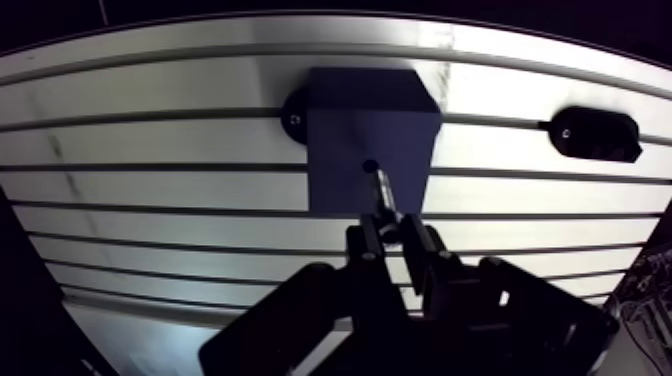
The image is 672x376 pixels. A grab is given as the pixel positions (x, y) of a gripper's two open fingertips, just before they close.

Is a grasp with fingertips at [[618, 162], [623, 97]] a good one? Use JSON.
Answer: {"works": true}

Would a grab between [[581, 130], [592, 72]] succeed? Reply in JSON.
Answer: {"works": false, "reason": "finger_hits_object"}

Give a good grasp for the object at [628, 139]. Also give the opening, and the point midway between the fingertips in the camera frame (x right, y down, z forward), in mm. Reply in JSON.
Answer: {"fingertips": [[603, 161], [606, 100]], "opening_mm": 65, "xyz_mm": [249, -52, 266]}

